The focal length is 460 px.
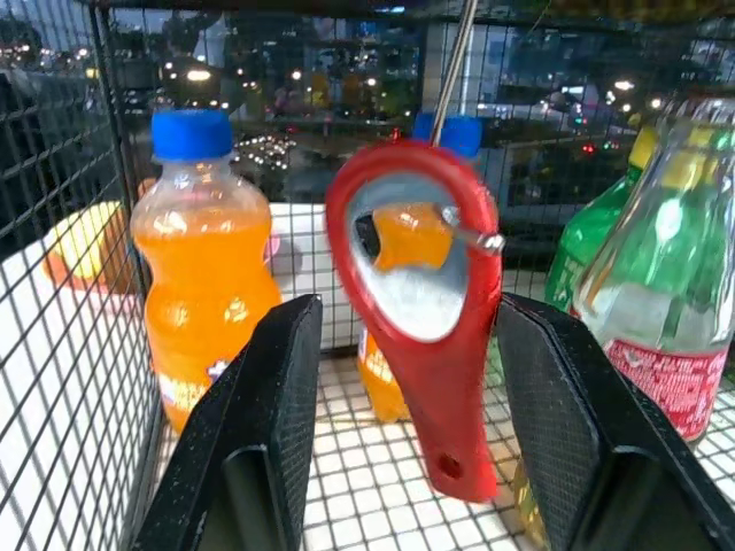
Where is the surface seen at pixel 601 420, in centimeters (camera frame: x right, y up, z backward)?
(3.2, -2.0, -6.1)

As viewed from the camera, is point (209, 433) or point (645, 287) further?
point (645, 287)

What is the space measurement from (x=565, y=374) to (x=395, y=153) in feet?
0.184

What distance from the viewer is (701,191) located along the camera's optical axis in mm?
135

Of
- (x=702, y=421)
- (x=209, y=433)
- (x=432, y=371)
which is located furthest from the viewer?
(x=702, y=421)

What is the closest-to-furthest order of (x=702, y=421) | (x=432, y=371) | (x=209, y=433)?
(x=209, y=433), (x=432, y=371), (x=702, y=421)

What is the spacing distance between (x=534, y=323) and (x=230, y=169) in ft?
0.513

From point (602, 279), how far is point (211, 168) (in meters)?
0.153

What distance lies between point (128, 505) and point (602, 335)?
207mm

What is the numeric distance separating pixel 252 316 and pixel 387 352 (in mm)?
105

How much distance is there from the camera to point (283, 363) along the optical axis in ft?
0.232

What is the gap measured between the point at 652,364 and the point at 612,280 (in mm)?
30

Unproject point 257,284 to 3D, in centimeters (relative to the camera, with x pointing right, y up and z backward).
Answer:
(-5.0, -0.4, -20.4)

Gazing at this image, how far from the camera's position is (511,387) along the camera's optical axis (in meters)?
0.091

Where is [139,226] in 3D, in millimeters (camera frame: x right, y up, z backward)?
(-91, 19, -180)

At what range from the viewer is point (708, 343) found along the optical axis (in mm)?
144

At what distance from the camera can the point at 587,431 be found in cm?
6.2

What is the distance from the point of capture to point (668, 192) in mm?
138

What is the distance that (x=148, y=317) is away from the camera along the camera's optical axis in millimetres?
197

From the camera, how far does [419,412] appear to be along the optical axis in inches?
4.52

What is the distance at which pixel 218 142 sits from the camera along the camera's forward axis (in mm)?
183

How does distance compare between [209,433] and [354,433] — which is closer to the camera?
[209,433]

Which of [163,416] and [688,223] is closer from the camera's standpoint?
[688,223]
